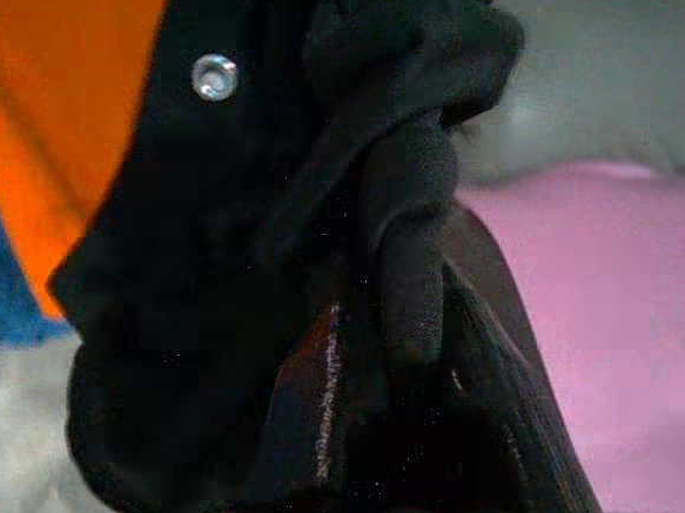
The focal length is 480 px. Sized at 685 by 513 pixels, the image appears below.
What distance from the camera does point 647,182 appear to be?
47.4 centimetres

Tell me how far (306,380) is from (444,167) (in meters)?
0.04

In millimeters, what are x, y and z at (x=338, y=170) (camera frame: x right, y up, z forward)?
(-1, 14, 78)

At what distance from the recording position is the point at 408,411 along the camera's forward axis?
6.1cm

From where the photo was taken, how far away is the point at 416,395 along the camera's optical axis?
0.06m

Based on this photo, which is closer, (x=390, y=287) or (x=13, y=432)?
(x=390, y=287)

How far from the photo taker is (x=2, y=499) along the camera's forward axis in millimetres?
704

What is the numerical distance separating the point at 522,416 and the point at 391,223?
30mm

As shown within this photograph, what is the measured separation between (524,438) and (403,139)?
0.146 feet

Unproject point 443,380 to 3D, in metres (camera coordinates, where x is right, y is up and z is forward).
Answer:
(0.013, -0.016, 0.061)

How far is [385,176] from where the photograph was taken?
7.0 centimetres

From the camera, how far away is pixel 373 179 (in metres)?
0.07

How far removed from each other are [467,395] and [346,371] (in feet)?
0.05

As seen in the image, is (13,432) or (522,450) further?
(13,432)

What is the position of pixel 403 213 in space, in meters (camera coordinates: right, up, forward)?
(0.008, 0.006, 0.066)

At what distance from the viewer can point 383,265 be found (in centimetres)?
6.6

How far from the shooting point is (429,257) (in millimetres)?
65

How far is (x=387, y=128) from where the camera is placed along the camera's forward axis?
2.86 inches

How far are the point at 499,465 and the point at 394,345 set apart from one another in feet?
0.06
